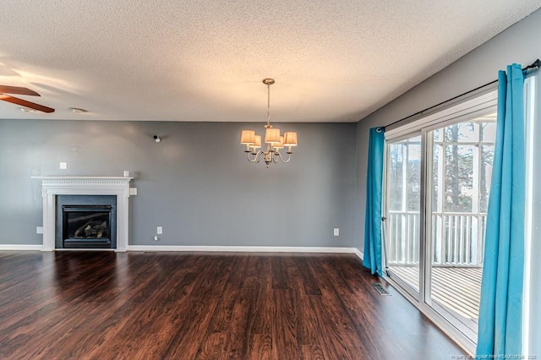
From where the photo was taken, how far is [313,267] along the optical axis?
413 cm

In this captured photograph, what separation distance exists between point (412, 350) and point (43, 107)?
16.4 ft

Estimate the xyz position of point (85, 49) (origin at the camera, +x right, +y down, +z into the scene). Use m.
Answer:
(-1.62, -1.14, 2.21)

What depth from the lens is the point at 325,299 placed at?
2.99 m

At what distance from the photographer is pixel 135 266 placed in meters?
4.09

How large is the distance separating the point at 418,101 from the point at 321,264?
2.85 metres

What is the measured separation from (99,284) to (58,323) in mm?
943

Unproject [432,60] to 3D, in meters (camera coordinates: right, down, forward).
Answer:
(1.50, -1.11, 2.34)

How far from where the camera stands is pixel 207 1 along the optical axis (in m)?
1.59

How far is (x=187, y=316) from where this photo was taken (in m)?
2.60

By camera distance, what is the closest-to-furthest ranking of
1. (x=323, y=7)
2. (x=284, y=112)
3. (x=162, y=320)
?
(x=323, y=7), (x=162, y=320), (x=284, y=112)

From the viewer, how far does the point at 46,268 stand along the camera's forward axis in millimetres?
3973

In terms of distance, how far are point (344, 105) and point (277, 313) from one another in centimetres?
298

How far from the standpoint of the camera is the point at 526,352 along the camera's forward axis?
164 centimetres

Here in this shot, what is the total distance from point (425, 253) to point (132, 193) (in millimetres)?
4988

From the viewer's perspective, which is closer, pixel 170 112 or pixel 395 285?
pixel 395 285

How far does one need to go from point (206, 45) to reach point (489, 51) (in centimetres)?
225

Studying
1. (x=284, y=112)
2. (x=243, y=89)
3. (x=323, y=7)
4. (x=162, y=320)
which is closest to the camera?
(x=323, y=7)

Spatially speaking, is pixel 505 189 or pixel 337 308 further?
pixel 337 308

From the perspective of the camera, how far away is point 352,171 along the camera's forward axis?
16.4 ft

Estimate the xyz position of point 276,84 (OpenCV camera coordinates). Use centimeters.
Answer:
(7, -112, 298)

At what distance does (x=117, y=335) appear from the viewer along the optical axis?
7.46 feet

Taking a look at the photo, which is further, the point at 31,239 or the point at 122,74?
the point at 31,239
